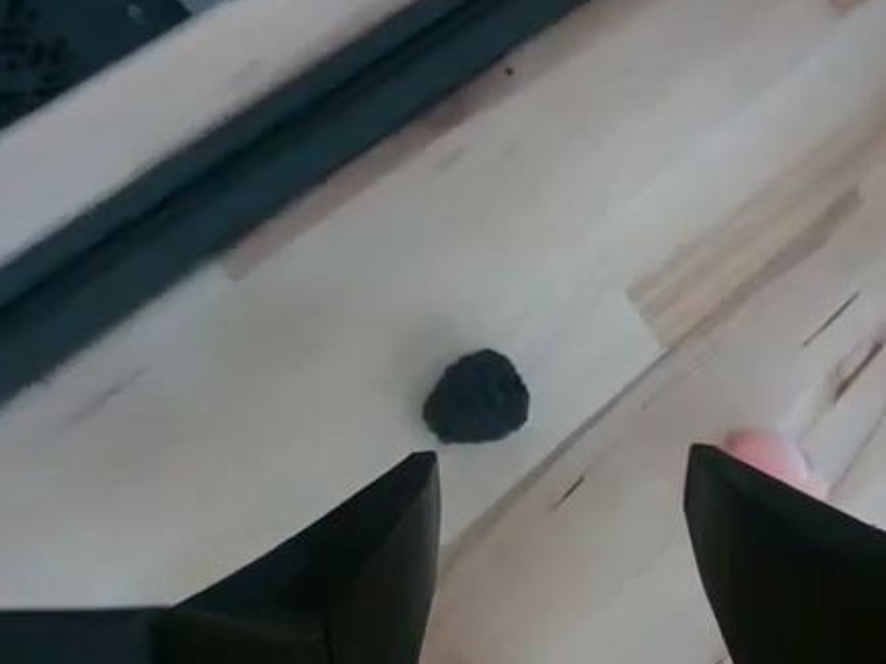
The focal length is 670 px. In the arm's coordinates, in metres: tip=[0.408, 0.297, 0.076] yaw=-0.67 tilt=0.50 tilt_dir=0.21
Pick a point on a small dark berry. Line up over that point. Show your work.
Small dark berry: pixel (475, 397)
Spot straight below the gripper: (456, 444)
Error right in the image ≈ 0.004 m
Error up in the image ≈ 0.011 m
Image right, in the arm's axes = (cos(yaw), sin(yaw)) = (cos(-0.67), sin(-0.67)) = (0.784, -0.621)
Image up, in the arm's axes = (-sin(yaw), cos(yaw)) = (0.621, 0.784)
Move = error right × image right + error up × image up = 0.004 × (0.784, -0.621) + 0.011 × (0.621, 0.784) = (0.010, 0.006) m
Goal = tip + move = (0.408, 0.297) + (0.010, 0.006) = (0.418, 0.303) m
Distance to move = √(0.010² + 0.006²) = 0.012 m
Already lined up (within 0.02 m)? 0.012 < 0.02, so yes
